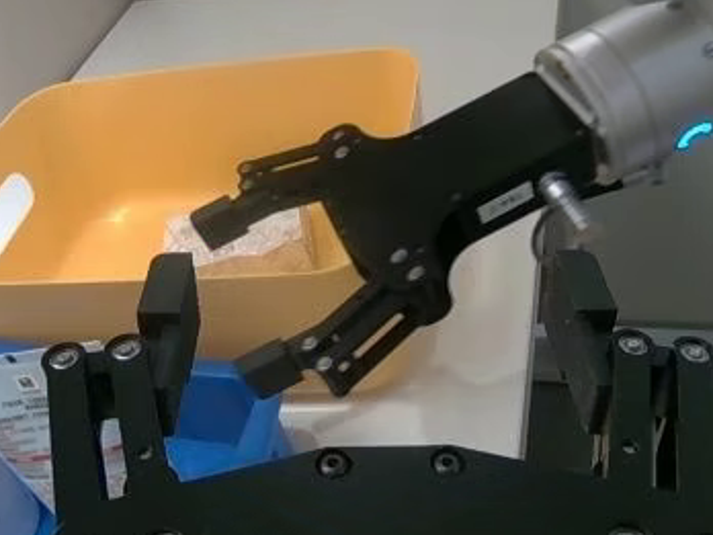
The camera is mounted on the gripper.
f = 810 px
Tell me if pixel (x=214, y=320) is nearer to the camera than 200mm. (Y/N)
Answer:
N
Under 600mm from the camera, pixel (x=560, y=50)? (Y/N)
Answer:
Y
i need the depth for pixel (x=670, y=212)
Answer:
961mm
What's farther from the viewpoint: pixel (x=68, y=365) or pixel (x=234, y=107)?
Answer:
pixel (x=234, y=107)
